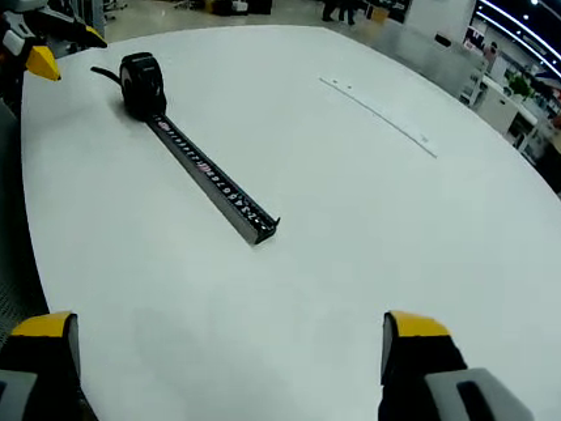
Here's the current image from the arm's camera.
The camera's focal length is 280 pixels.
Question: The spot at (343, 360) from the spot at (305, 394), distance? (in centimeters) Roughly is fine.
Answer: Estimated: 4 cm.

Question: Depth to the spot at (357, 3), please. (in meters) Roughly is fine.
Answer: The spot at (357, 3) sits about 4.89 m away.

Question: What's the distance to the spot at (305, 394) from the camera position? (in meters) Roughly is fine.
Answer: Close to 0.18 m.

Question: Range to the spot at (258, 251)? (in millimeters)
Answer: I'd say 251 mm.

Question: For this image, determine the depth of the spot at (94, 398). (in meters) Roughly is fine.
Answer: The camera is 0.13 m from the spot at (94, 398).

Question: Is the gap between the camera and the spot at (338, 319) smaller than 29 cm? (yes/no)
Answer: Yes.

